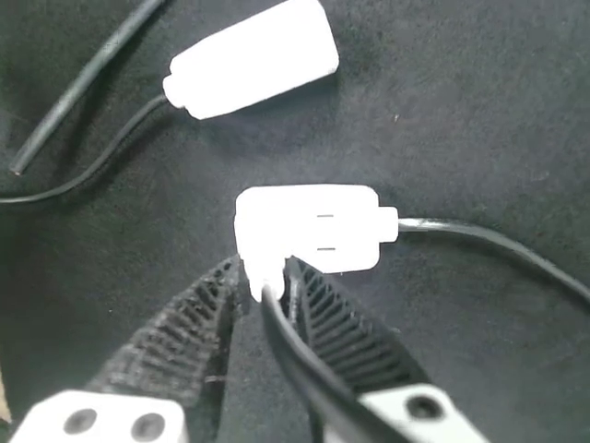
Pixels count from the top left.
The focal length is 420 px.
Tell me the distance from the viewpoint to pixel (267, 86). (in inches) 5.0in.
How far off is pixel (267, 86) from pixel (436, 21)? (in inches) 2.6in.
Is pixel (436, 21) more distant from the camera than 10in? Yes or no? No.
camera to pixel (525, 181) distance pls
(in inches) 6.1in.
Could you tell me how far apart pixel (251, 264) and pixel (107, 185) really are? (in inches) 2.8in.
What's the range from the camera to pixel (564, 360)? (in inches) 6.7in.
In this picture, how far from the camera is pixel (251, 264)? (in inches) 5.1in.
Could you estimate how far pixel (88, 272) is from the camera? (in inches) 6.7in.
